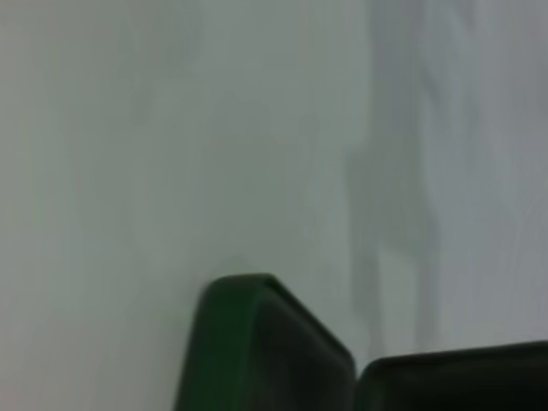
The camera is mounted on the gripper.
Q: What's the distance from my viewpoint to the spot at (123,345), in meters? Roughly is fine.
A: 0.16 meters
Q: Find the real distance, not the image one, between the spot at (152,79) and the spot at (123,345). Give it in meters. Roughly is fine.
A: 0.05 meters
Q: How far away does the spot at (306,122) sit from the point where this was shot, in meters? Roughly is fine.
A: 0.24 meters
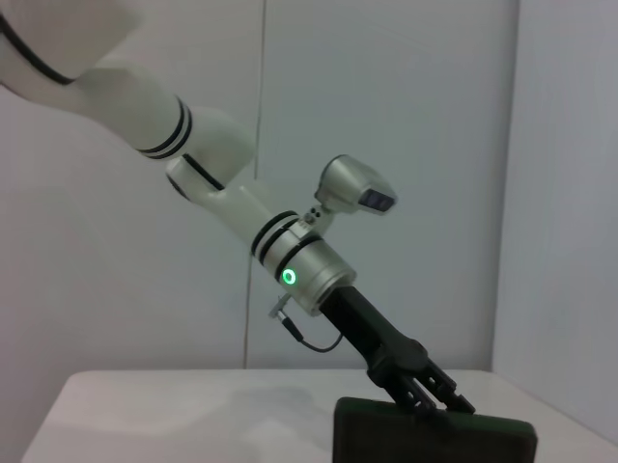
Q: What's the distance from my viewpoint to the spot at (45,371), in meters? Roughly is fine.
A: 0.65 meters
Q: Find the real distance, not the image one, between the spot at (436,272) and the spot at (45,371). Give it in meters. Roughly is fine.
A: 0.48 meters
Q: How far away does the spot at (538,119) sit from the point where this was shot, in meters? Roughly is fine.
A: 0.72 meters
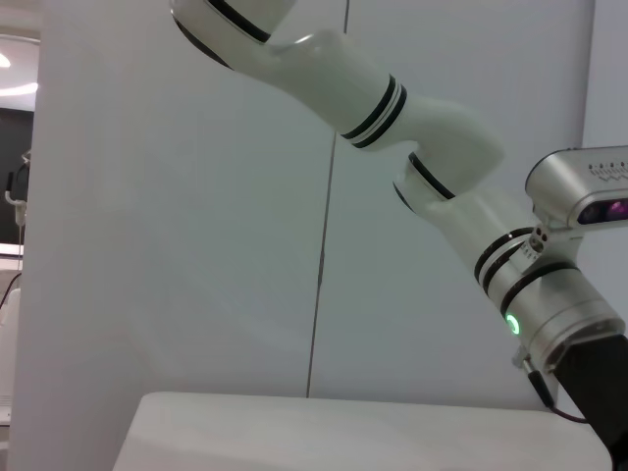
Q: What's the distance from my viewpoint to the spot at (472,34), in meters? Roughly is fine.
A: 0.77 meters
Q: Find the real distance, not the image one, between the spot at (472,34) and the spot at (526,99). Give it in meters. Roughly is fine.
A: 0.11 meters
Q: How far away does the spot at (526,99) sit from the point where this was shot, in meters? Roughly is fine.
A: 0.79 meters
